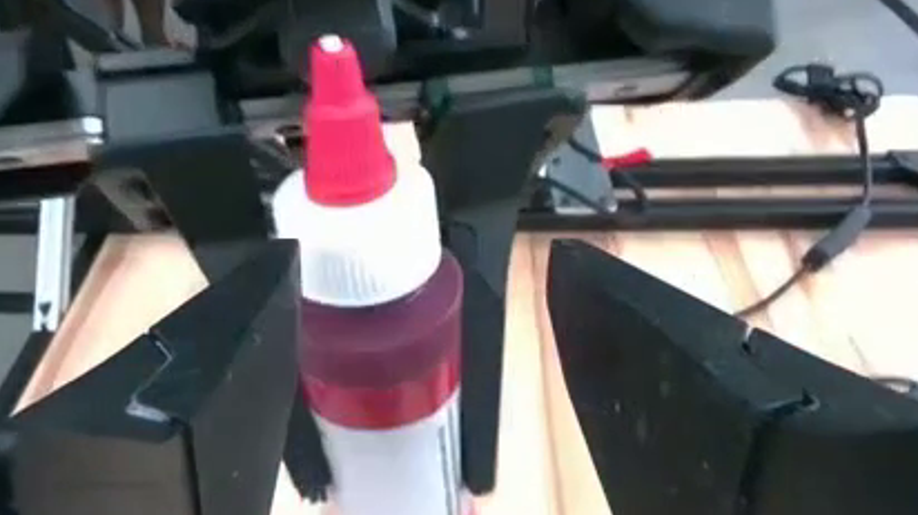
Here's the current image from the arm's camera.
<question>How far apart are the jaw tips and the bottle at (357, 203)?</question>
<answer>~1.7 cm.</answer>
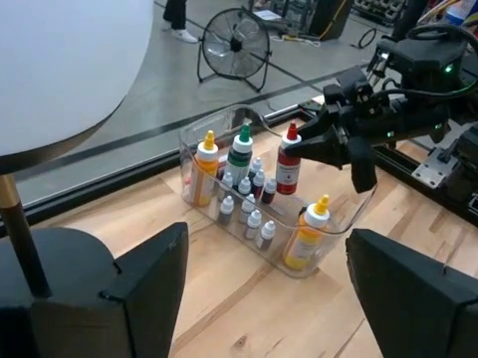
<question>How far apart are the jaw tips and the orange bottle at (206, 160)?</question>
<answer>~33.4 cm.</answer>
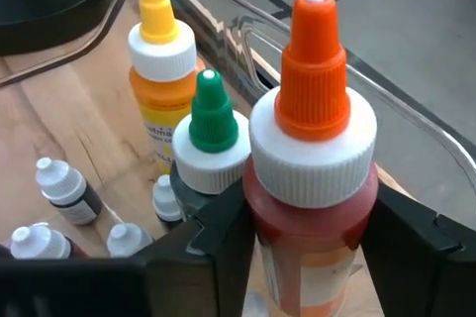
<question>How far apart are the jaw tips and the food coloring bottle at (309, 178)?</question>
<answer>~4.4 cm.</answer>
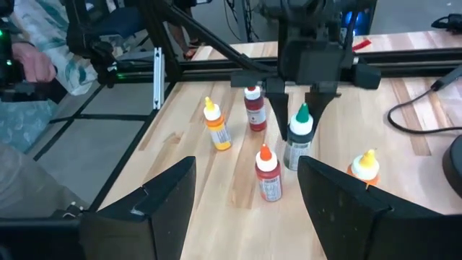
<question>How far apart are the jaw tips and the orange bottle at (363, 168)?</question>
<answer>~21.5 cm.</answer>
